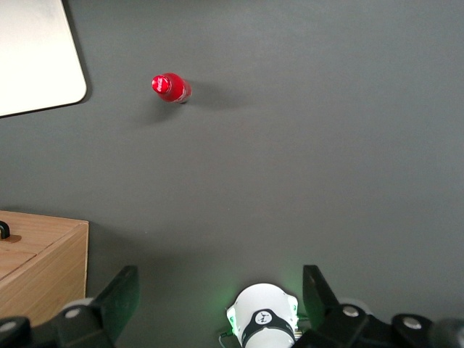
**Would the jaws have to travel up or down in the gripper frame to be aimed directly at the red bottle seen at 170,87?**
Up

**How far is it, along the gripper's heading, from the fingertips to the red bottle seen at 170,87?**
About 326 millimetres

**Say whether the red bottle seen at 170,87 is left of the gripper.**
Yep

